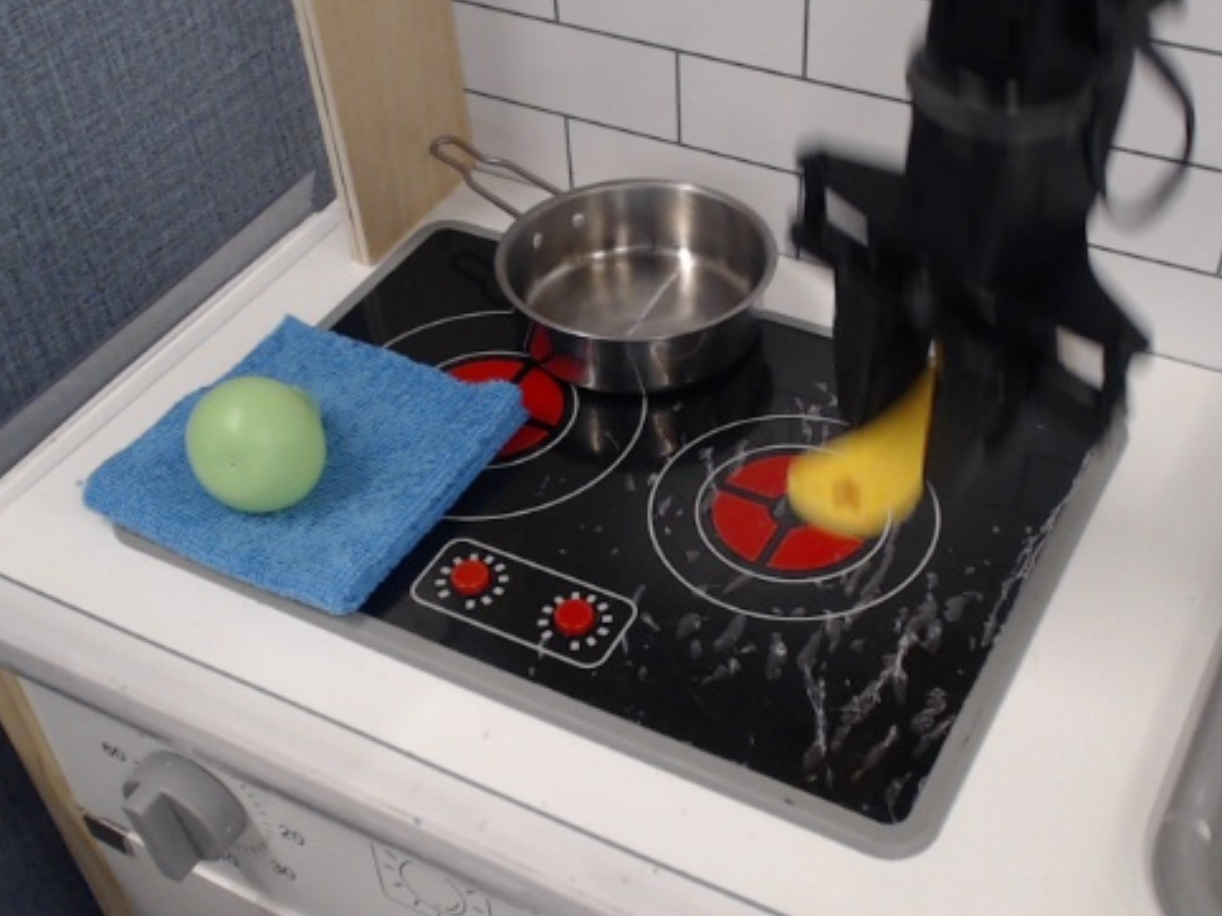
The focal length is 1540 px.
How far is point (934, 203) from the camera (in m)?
0.354
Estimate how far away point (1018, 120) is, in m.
0.324
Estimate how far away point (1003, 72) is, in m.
0.321
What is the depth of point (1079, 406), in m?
0.362
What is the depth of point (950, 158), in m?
0.343
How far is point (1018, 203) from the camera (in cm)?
34.5
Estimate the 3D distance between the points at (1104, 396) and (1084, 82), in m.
0.071
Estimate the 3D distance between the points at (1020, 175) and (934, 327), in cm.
5.5
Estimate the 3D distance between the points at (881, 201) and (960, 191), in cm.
3.6
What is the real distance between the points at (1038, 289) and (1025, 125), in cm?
4.7
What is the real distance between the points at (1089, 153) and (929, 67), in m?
0.048
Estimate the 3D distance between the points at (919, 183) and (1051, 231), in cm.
3.6
